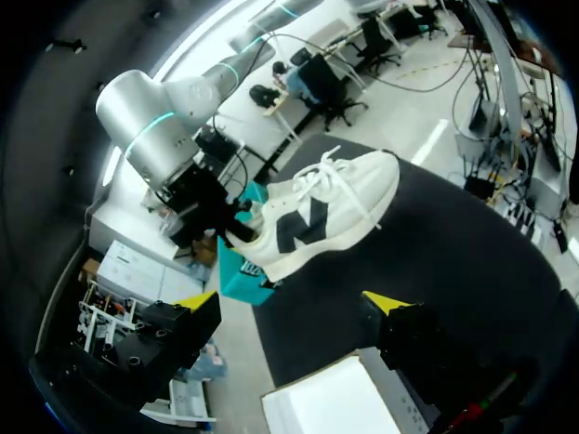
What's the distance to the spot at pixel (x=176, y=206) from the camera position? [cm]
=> Roughly 25.8 cm.
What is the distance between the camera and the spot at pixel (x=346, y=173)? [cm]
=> I'd estimate 24.8 cm.
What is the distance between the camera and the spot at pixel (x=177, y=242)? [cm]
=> Somewhere near 24.5 cm.
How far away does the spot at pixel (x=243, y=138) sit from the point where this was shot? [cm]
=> It's roughly 298.7 cm from the lens.
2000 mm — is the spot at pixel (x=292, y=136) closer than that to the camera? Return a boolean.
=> false
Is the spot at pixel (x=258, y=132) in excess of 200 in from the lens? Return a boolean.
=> false
